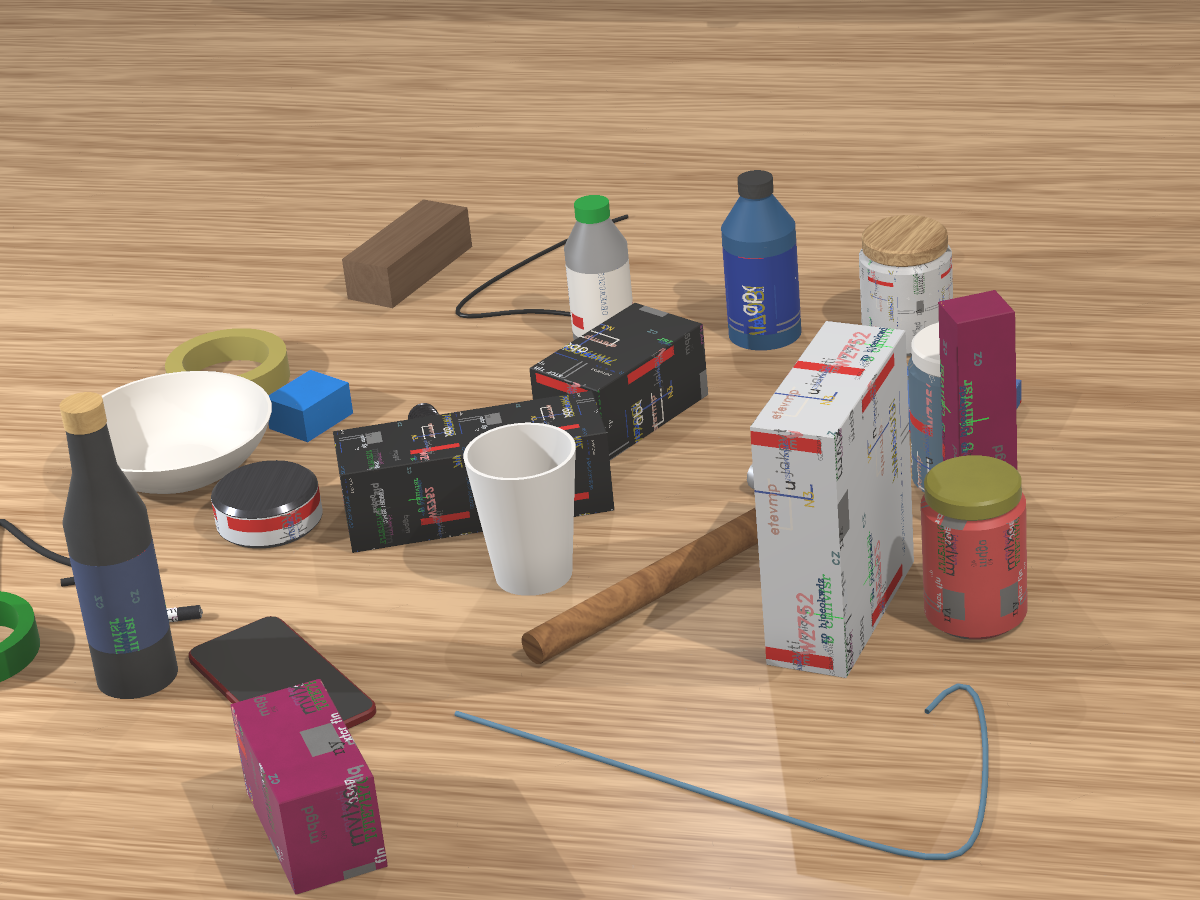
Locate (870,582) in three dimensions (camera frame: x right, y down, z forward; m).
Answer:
(0.194, 0.095, 2.005)

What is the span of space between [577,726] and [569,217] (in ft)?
2.711

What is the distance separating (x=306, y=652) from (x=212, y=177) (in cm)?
89.9

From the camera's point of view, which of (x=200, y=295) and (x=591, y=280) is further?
(x=200, y=295)

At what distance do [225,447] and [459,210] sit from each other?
39.8cm

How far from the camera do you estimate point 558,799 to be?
188.9cm

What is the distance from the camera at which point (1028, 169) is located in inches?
105.42

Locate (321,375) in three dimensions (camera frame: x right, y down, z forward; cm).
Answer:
(-23.6, -6.3, 237.8)

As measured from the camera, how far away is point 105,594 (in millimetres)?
1992

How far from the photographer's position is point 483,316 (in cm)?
250.8

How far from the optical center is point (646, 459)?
2269 mm

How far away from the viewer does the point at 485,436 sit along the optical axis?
2106mm

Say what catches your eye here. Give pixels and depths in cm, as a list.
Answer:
- can (266, 504): 219.1 cm
- jar (974, 547): 196.3 cm

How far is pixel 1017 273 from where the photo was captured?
2494mm

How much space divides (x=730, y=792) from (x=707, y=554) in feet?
0.879

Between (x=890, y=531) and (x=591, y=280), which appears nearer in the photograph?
(x=890, y=531)

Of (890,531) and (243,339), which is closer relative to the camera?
(890,531)

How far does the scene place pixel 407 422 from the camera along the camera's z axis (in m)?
2.209
